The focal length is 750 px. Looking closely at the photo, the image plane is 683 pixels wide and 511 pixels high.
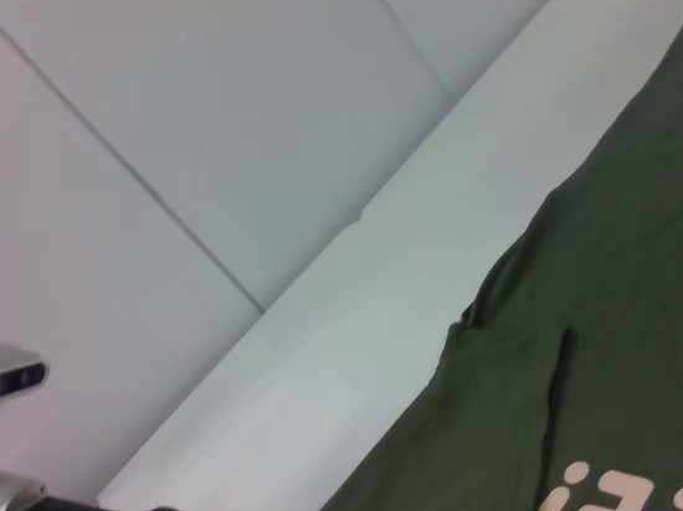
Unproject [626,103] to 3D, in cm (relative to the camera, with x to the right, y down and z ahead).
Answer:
(25.3, -13.5, 67.3)

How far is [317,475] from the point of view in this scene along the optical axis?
558 millimetres

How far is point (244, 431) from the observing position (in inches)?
27.47

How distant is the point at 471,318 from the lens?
0.549m

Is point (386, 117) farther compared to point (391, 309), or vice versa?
point (386, 117)

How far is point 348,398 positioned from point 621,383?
0.253m

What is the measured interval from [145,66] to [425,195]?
13.34 inches

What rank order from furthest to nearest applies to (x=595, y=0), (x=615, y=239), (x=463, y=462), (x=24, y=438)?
(x=595, y=0), (x=24, y=438), (x=615, y=239), (x=463, y=462)

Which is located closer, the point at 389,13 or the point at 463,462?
the point at 463,462

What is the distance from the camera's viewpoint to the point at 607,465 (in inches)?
14.81

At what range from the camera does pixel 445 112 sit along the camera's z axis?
101.8 centimetres

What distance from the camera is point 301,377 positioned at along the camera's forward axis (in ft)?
2.297

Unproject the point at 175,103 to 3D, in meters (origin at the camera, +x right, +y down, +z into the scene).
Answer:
(-0.186, -0.171, 0.850)

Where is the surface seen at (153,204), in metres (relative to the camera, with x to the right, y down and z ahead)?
(-0.211, -0.058, 0.845)

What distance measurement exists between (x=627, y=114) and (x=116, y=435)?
618 millimetres

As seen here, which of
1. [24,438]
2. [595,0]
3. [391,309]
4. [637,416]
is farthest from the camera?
[595,0]

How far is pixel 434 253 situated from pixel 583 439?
0.326 meters

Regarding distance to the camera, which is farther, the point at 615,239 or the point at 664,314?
the point at 615,239

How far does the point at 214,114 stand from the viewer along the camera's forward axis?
0.870 m

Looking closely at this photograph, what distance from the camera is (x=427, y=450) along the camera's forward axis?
47.3 cm

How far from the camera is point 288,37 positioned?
2.973 ft

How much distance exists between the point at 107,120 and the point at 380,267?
336 mm

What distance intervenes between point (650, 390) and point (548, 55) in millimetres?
606
